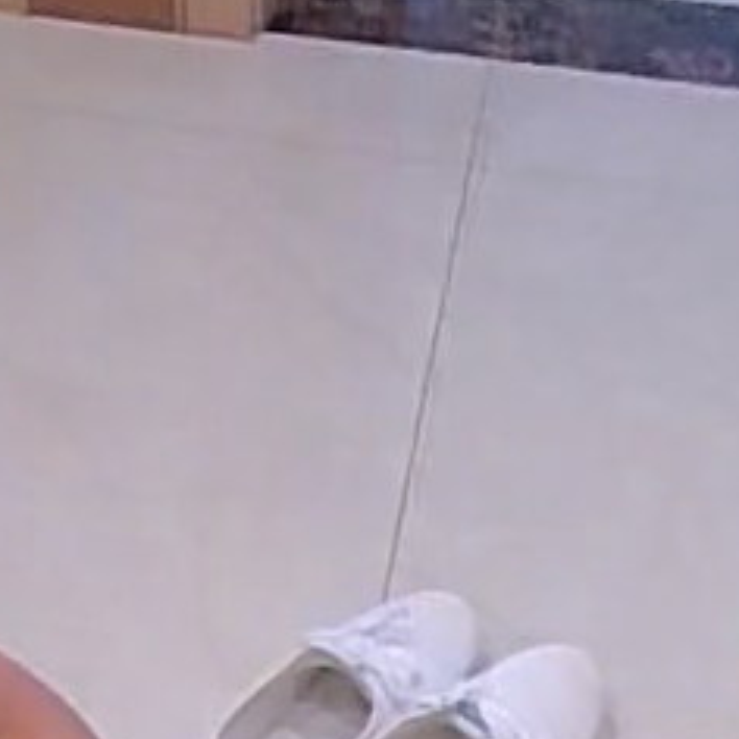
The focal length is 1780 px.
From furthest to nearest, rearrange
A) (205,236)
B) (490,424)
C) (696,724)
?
(205,236) → (490,424) → (696,724)

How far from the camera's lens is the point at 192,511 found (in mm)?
1332

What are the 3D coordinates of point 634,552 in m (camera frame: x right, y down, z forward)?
(0.187, 0.130, 1.261)

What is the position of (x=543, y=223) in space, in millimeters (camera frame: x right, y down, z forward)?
(149, -124, 1553)

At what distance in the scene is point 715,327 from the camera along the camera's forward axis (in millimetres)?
1451

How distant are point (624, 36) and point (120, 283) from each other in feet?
2.122

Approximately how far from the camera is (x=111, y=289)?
4.699 feet

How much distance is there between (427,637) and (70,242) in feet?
1.779

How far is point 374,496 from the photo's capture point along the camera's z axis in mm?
1303

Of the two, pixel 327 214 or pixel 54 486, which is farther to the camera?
pixel 327 214

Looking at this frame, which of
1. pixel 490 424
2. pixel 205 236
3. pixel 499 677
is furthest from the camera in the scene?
pixel 205 236

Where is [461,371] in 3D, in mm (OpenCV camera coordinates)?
(71, 2, 1374)

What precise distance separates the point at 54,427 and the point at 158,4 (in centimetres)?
59.3

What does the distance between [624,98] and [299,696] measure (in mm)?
832

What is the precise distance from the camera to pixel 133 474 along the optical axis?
4.427 feet

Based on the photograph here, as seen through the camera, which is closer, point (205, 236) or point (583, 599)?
point (583, 599)

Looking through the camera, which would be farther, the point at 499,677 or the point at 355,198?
the point at 355,198

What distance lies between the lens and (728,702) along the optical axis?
120.2 cm

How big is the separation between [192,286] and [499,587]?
0.381 meters

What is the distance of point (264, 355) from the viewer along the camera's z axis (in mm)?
1400

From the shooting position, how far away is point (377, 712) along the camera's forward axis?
1012mm

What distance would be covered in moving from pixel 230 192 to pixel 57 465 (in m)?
0.306

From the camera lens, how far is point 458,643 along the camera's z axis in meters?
1.094
